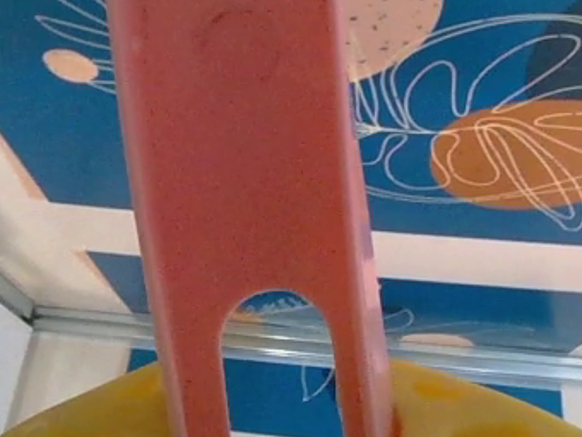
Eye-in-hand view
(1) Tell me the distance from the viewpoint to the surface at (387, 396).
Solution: Close to 75 millimeters.
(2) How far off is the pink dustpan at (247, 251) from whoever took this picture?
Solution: It's roughly 75 millimeters from the lens.
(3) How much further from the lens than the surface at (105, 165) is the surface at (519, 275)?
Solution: By about 146 millimeters.
